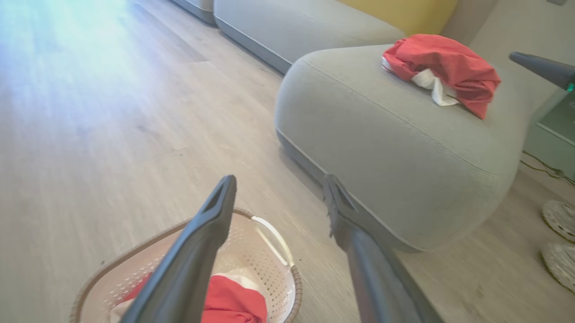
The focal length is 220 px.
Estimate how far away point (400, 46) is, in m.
0.493
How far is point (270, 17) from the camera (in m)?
1.149
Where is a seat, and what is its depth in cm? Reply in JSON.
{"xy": [395, 134], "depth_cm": 44.0}
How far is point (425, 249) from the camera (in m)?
0.486
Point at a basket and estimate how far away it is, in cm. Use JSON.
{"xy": [264, 264], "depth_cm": 44.5}
